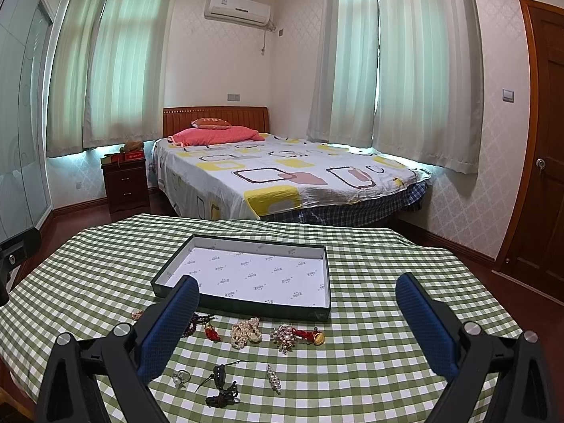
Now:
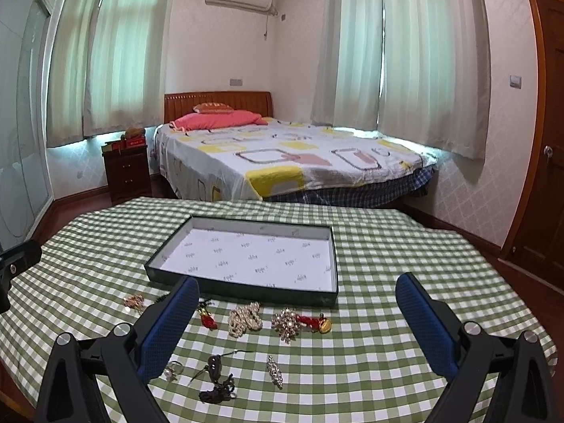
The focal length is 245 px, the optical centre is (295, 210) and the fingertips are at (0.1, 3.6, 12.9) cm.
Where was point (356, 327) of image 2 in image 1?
[348, 339]
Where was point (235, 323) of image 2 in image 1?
[237, 336]
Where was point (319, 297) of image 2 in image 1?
[313, 313]
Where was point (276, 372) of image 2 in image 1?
[275, 379]
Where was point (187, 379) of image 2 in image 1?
[195, 386]
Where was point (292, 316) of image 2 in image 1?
[289, 330]
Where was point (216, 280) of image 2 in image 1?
[219, 296]
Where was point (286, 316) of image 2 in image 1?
[283, 330]
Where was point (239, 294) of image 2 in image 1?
[240, 310]
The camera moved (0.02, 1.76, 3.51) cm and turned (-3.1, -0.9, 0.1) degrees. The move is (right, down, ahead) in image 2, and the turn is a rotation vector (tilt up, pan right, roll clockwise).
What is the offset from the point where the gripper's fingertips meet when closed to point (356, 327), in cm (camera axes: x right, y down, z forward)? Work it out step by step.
Same point in image 1: (348, 339)
Lens distortion: too large to triangulate
Depth by eye ≈ 31.8 cm
Right of the camera ≈ 8.8 cm
Down from the camera ≈ 16.9 cm
From the fingertips = (right, down, depth) − fingertips = (8.8, 16.9, 31.8) − (0.1, 3.6, 12.9) = (8.7, 13.3, 18.9) cm
Between the fingers? no
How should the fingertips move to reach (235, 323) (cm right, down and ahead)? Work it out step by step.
Same point in image 1: (237, 336)
Lens distortion: too large to triangulate
Depth by eye ≈ 30.4 cm
Right of the camera ≈ -8.4 cm
Down from the camera ≈ 15.5 cm
From the fingertips = (right, down, depth) − fingertips = (-8.4, 15.5, 30.4) − (0.1, 3.6, 12.9) = (-8.5, 11.9, 17.5) cm
Between the fingers? no
